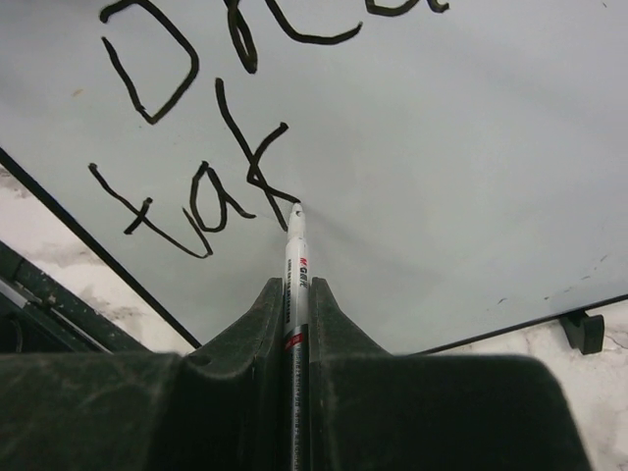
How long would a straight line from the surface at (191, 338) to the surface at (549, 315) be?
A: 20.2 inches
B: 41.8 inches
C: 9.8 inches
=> C: 9.8 inches
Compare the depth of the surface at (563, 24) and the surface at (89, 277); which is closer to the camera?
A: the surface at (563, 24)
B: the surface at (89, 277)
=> A: the surface at (563, 24)
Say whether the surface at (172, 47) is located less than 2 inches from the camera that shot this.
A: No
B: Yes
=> A: No
